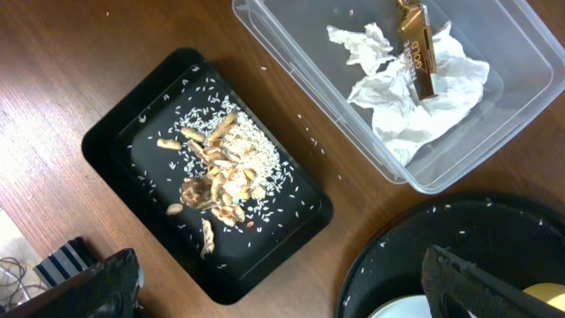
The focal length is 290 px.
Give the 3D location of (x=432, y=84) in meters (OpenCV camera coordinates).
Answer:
(0.167, -0.083, 0.322)

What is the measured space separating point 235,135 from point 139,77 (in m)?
0.15

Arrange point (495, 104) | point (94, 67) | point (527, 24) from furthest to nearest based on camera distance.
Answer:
point (94, 67) → point (495, 104) → point (527, 24)

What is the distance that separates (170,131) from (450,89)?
0.34m

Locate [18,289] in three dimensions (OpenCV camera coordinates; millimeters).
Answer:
(-356, 176, 388)

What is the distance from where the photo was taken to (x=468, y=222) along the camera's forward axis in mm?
374

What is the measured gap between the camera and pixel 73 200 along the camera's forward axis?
0.39 metres

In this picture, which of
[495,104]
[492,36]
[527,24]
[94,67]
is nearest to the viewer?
[527,24]

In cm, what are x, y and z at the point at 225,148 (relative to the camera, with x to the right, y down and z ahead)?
(-7.1, -1.3, 36.6)

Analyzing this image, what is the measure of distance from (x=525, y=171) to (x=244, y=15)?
1.369 ft

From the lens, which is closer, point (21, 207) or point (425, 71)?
point (425, 71)

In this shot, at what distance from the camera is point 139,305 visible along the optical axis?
0.38 m

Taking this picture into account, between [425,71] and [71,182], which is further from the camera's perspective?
[71,182]

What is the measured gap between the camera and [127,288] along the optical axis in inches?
3.46

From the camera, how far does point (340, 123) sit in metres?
0.37

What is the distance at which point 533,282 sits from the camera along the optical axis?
14.79 inches

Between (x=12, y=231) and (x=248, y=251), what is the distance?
1.053 feet

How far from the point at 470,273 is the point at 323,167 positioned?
0.31 meters

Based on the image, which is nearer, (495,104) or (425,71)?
(425,71)

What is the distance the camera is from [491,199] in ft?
1.23

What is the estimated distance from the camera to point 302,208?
1.236 feet

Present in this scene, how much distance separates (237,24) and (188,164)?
0.625 feet

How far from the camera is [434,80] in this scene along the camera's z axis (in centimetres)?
34.0
